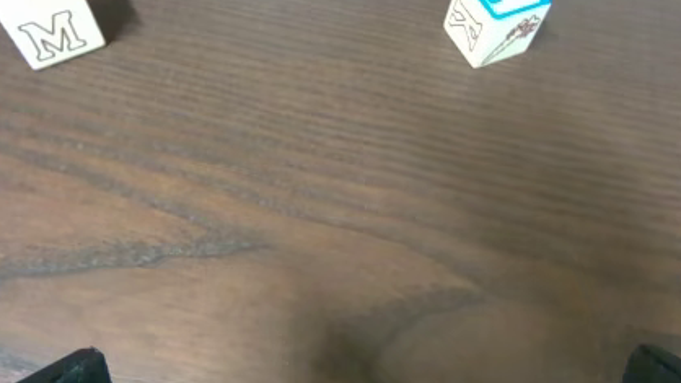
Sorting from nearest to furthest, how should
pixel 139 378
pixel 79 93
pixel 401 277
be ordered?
pixel 139 378
pixel 401 277
pixel 79 93

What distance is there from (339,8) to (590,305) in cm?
16.8

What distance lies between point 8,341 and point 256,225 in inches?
3.44

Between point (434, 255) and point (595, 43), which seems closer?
point (434, 255)

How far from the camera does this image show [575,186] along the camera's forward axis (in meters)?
0.212

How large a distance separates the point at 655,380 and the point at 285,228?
0.136 m

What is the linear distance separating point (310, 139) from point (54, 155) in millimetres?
97

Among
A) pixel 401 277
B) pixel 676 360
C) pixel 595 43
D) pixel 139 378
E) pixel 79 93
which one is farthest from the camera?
pixel 595 43

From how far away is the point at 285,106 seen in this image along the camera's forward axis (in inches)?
8.70

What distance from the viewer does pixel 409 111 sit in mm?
224

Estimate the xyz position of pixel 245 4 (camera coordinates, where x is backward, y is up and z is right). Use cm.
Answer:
(-24.5, 8.6, -4.4)

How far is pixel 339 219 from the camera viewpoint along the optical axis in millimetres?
199

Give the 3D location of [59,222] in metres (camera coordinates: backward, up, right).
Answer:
(-0.192, -0.011, -0.101)

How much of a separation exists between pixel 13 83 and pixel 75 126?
0.035 metres

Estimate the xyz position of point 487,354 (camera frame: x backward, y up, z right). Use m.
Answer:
(-0.180, -0.056, 0.051)

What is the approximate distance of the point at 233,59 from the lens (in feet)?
0.756

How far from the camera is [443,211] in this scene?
0.204m

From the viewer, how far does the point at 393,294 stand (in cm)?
18.7

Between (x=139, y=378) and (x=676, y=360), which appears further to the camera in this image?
(x=139, y=378)

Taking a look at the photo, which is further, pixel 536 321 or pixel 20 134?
pixel 20 134

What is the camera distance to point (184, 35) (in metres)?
0.235

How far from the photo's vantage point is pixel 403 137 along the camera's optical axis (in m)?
0.218
